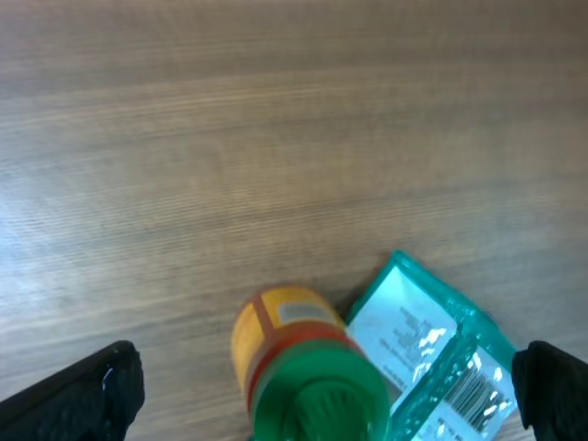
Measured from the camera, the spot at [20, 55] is 26.5 centimeters away.
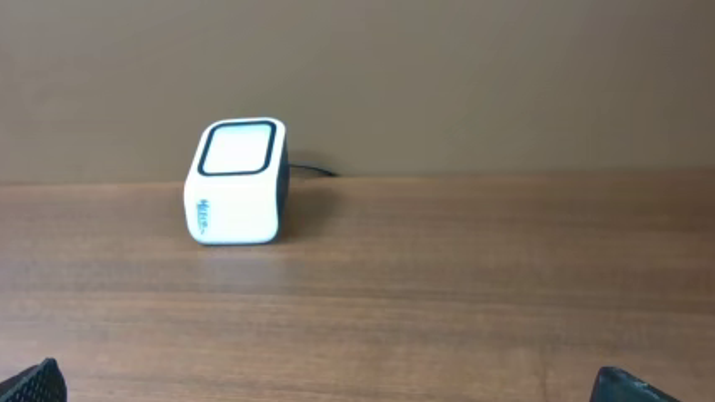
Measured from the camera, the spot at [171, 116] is 63.0 centimeters away.
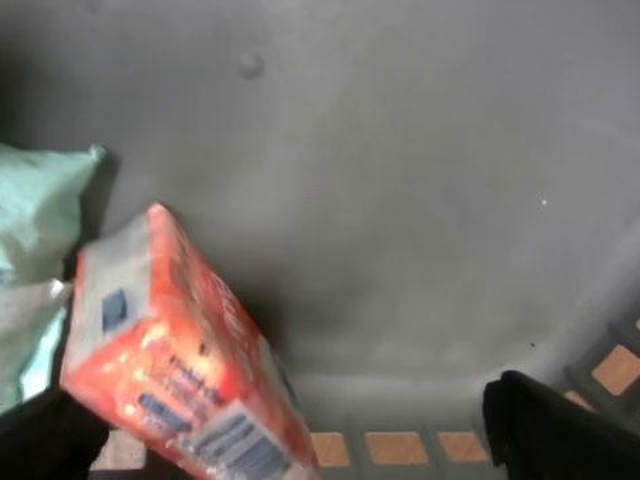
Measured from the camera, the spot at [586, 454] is 6.8 centimeters away.
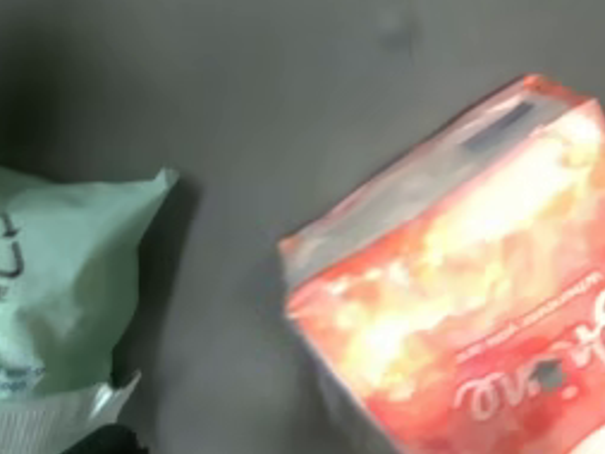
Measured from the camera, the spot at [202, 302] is 13.8 centimeters away.
